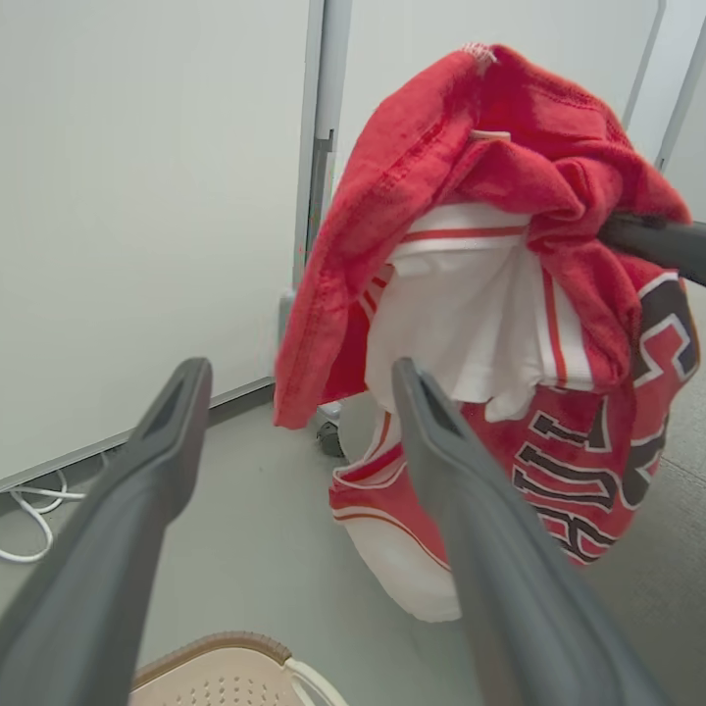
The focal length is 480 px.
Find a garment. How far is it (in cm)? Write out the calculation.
Position in the image: (462, 277)
Edge pixels: (307, 269), (667, 414)
Span in pixels = √((667 - 307)² + (414 - 269)²) = 388 px
True span ≈ 14.4 cm
Depth = focal length · true span / span in pixels = 480 · 14.4 / 388 = 17.8 cm
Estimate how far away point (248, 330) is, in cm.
81.1
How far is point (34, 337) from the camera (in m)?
0.587
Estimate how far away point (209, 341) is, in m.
0.767
